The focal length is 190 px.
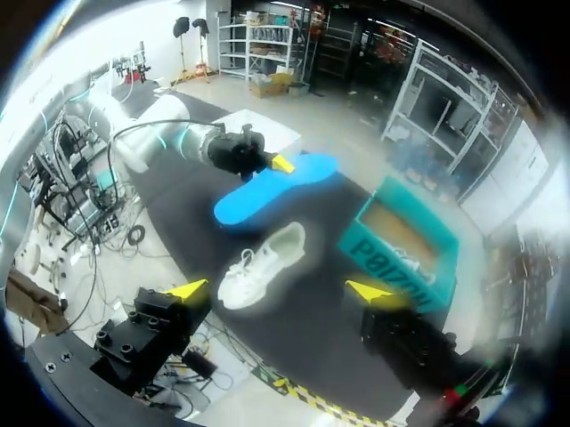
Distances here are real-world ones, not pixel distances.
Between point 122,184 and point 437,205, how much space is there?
149.95 inches

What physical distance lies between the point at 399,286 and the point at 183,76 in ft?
17.727

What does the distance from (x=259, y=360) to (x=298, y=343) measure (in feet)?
2.535

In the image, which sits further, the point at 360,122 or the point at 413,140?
the point at 360,122

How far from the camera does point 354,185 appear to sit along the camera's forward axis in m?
0.740

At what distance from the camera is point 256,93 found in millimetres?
2884

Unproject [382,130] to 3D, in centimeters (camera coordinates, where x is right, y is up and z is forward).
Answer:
(172.8, 142.9, 256.9)

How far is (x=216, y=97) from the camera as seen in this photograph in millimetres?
2932

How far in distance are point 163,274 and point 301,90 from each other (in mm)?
3650

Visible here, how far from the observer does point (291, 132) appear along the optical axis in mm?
744

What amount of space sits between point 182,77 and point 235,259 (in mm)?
5041

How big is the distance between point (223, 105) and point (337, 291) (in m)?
3.256

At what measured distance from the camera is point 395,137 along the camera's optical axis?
2.265m

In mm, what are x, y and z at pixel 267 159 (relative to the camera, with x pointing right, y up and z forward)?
(-21, 102, 333)

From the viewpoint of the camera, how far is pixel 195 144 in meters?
0.370

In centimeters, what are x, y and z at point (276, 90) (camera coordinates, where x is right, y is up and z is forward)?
(-4.9, 231.5, 291.9)

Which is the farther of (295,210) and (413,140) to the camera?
(413,140)

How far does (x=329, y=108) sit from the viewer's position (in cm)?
289.1

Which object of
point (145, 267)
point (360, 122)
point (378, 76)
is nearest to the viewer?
point (145, 267)

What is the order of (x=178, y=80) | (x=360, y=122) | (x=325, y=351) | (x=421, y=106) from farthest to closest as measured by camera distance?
(x=178, y=80), (x=360, y=122), (x=421, y=106), (x=325, y=351)

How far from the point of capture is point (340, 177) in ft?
2.482

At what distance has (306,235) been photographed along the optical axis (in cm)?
59.6

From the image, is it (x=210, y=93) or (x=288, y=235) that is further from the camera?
(x=210, y=93)
